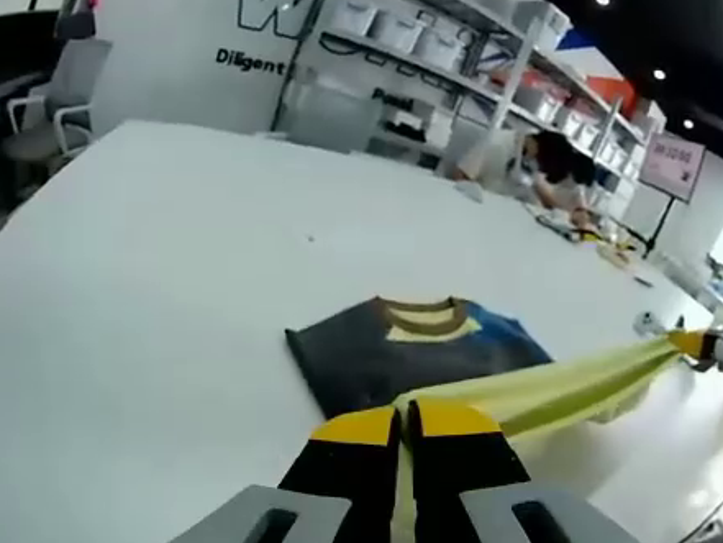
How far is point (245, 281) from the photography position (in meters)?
0.392

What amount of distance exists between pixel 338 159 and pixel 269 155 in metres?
0.239

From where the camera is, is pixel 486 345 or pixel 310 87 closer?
pixel 486 345

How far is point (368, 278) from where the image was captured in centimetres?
48.6

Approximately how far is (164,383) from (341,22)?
2.144 metres

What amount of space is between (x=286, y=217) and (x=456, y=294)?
0.989 feet

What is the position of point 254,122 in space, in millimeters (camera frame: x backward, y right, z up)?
(-2397, -836, 1115)

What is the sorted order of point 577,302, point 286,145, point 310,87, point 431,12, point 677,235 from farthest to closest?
point 677,235 → point 431,12 → point 310,87 → point 286,145 → point 577,302

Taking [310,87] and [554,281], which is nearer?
[554,281]

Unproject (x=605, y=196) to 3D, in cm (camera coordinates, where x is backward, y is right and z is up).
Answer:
(-366.7, 318.6, 95.1)

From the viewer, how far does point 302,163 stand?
2.840 ft

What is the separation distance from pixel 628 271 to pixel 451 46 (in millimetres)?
1841

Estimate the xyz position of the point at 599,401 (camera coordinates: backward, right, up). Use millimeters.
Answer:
(-174, 149, -87)

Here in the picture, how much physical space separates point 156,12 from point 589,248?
2923mm

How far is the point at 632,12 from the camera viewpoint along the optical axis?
77.06 inches

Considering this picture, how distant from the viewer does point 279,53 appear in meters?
2.154

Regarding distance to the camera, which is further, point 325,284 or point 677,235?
point 677,235

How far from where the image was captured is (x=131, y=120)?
2.544 feet

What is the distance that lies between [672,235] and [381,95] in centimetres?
419.2

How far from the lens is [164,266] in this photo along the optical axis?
0.361 meters

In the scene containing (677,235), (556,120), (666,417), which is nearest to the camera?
(666,417)

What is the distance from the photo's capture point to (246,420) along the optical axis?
245mm

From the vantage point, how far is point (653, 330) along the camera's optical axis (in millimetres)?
586
